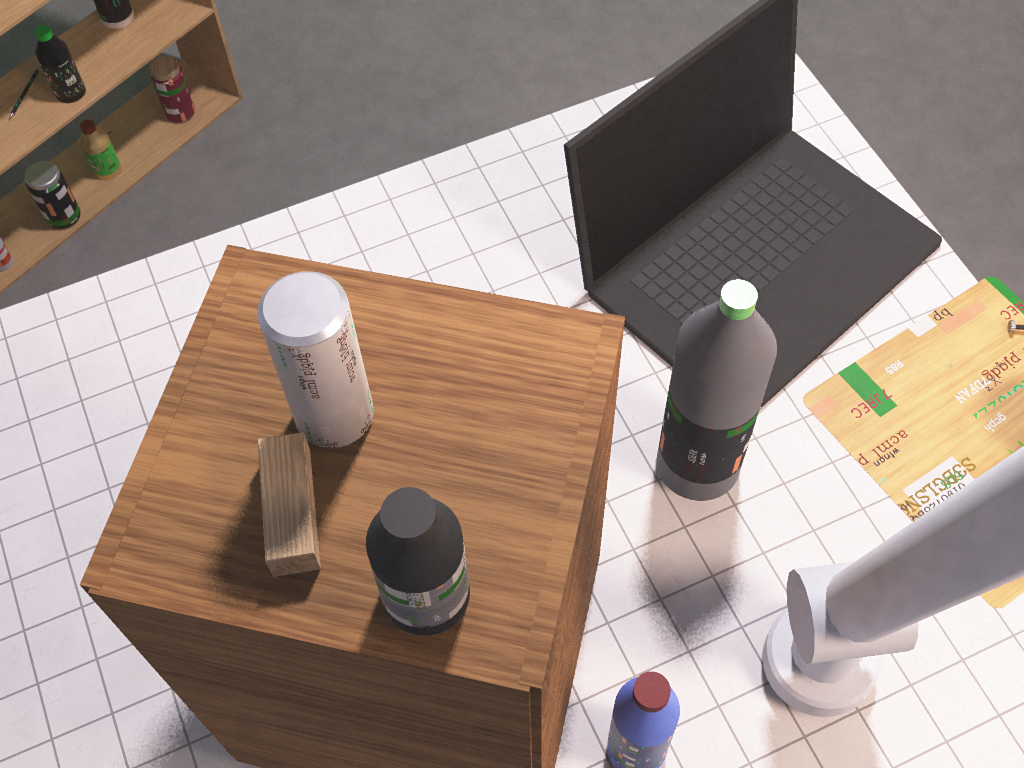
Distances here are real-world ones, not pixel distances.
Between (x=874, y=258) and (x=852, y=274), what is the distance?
0.036m

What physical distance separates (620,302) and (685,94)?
0.237 metres

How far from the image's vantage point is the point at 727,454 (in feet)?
3.877

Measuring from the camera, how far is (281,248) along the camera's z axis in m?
1.444

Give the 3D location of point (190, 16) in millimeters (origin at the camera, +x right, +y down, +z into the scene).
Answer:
(-663, -758, 2529)

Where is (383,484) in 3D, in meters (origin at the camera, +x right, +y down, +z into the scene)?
(-0.084, 0.066, 0.800)

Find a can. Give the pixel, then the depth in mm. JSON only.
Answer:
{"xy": [317, 357], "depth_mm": 714}

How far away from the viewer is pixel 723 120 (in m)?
1.389

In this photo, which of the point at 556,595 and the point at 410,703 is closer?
the point at 556,595

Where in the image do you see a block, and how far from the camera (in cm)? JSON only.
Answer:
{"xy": [288, 505], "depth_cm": 76.5}

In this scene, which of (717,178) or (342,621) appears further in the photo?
(717,178)

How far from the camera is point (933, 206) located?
257.5 cm

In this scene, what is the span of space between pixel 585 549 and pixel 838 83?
2.107 meters

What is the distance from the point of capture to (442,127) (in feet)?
8.907

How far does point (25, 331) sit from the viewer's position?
4.565 ft

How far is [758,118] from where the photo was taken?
143.8 cm

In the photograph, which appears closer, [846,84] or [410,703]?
[410,703]

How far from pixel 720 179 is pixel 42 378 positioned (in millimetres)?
809

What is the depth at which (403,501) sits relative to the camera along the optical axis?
661 mm
